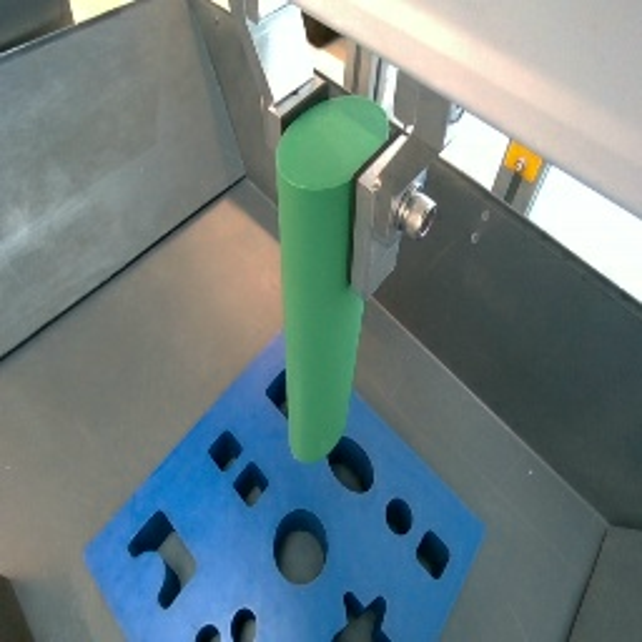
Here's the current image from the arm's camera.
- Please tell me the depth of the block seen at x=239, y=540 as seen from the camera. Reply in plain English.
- 30.8 centimetres from the camera.
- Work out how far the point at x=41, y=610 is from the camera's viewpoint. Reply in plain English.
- Roughly 32.3 centimetres.
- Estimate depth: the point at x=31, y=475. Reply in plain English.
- 37.2 centimetres from the camera.
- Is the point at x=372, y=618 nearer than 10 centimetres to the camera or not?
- No
